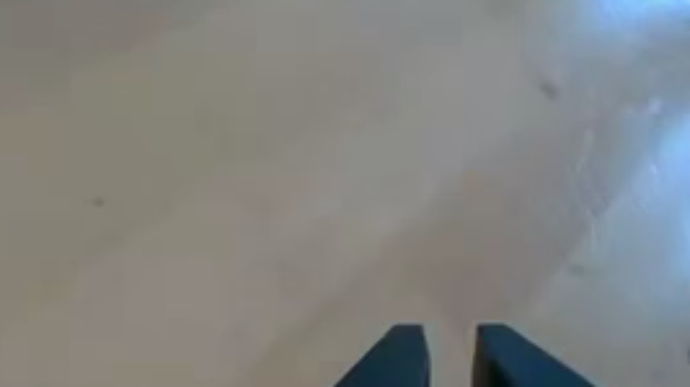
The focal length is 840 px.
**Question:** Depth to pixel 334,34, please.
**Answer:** 11.8 in.

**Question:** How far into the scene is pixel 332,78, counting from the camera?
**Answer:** 11.4 in.

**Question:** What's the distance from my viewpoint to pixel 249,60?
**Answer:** 10.8 in.

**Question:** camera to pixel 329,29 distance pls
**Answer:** 11.8 in.

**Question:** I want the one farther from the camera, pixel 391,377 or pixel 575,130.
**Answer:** Pixel 575,130.

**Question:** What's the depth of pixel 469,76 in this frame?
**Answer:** 13.0 in.

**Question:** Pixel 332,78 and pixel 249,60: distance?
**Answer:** 1.2 in.

